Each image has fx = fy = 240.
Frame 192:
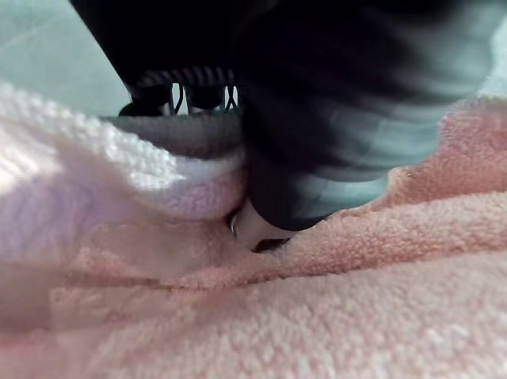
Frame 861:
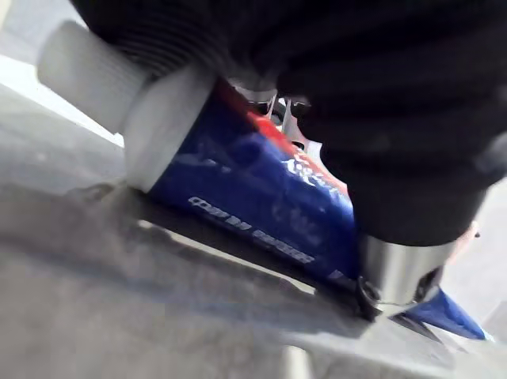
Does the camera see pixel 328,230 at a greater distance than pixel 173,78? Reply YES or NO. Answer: YES
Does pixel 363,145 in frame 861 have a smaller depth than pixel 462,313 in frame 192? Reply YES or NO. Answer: YES
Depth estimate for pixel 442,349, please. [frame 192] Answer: roughly 9.9 cm
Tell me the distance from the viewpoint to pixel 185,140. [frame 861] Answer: roughly 7.5 cm
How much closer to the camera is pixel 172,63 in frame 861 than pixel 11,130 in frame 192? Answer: 4.5 cm
